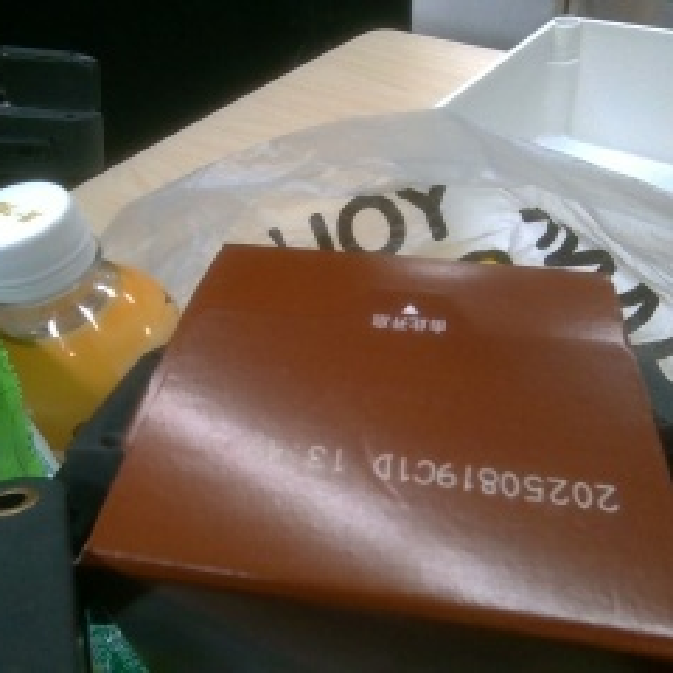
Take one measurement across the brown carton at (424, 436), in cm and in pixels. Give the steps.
True size ≈ 6.2 cm
Endpoints: (149, 391), (670, 476)
Apparent size = sqrt((670 - 149)^2 + (476 - 391)^2) = 528 px
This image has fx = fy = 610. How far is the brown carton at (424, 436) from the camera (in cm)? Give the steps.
Distance = focal length * true size / apparent size = 610 * 6.2 / 528 = 7.2 cm
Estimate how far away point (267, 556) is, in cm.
6.2
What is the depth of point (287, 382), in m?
0.08
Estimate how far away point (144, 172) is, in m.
0.49
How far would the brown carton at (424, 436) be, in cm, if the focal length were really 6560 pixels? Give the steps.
Distance = focal length * true size / apparent size = 6560 * 6.2 / 528 = 77.0 cm
